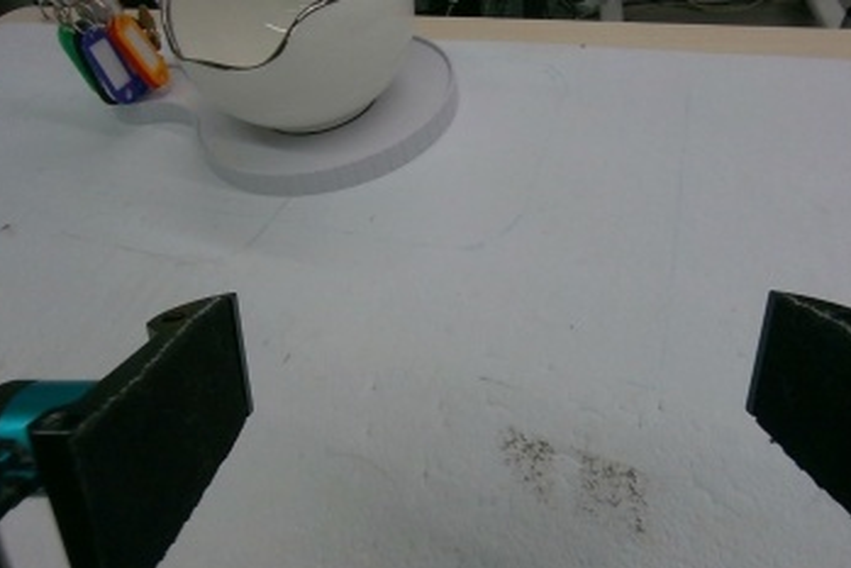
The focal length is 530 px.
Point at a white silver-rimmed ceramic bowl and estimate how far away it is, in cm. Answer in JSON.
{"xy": [291, 62], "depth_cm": 24.9}
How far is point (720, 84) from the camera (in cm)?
31.4
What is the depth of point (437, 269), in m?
0.248
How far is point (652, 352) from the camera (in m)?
0.207
